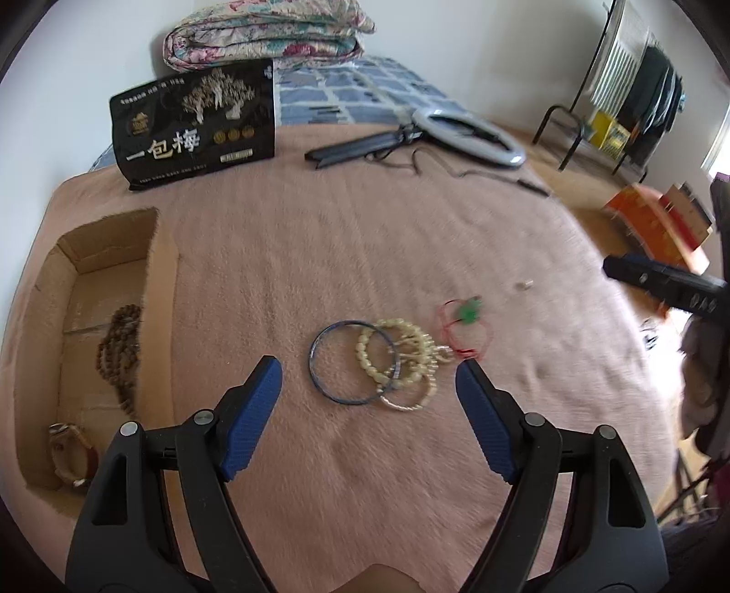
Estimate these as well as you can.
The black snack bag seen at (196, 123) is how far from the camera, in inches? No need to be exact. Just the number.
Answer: 11
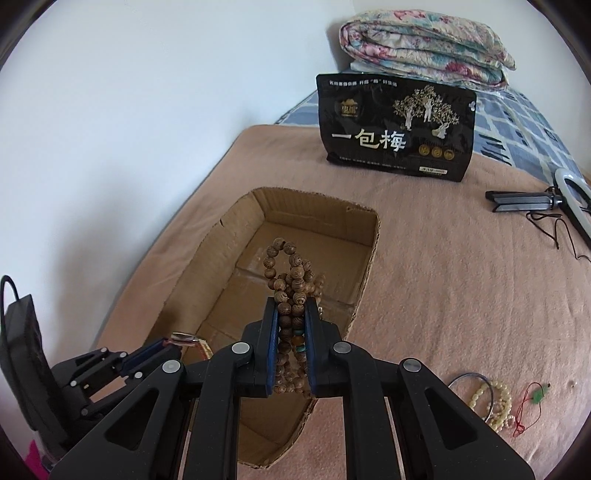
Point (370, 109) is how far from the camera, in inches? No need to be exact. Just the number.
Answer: 10
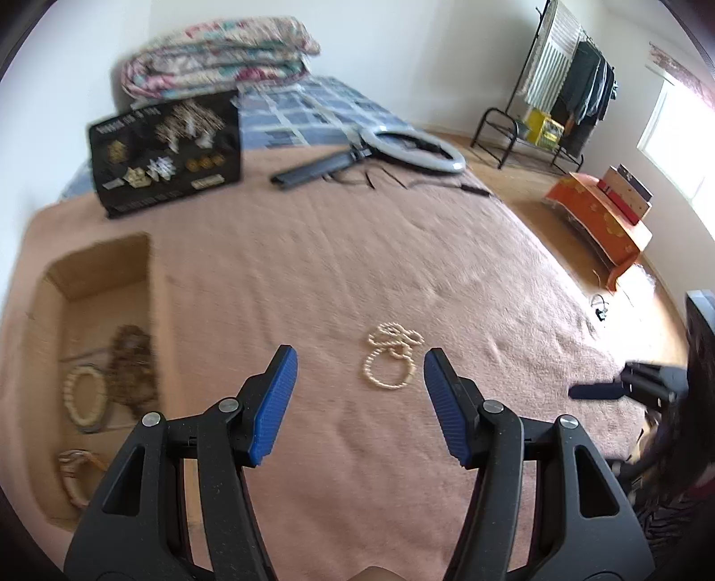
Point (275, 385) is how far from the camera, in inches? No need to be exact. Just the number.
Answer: 3
